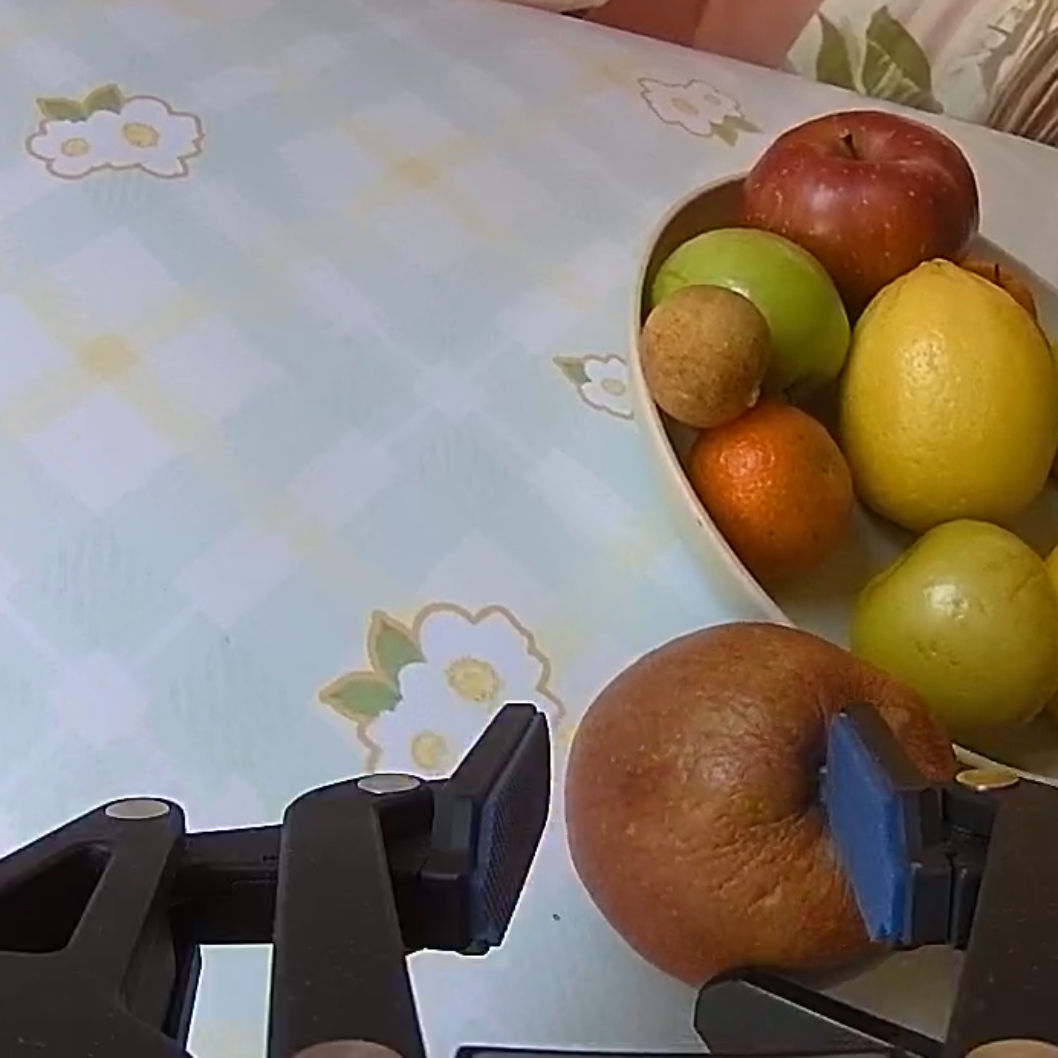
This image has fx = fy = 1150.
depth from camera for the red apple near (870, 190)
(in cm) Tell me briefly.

The depth of the red apple near (870, 190) is 27.3 centimetres.

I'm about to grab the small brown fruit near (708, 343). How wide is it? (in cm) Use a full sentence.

To grasp the small brown fruit near (708, 343), the gripper must open about 2.6 centimetres.

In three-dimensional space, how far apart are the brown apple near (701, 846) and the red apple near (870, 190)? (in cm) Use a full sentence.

The estimated distance from the red apple near (870, 190) to the brown apple near (701, 846) is 17.8 centimetres.

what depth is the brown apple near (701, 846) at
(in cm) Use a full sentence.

The z-distance from the camera to the brown apple near (701, 846) is 14.7 centimetres.

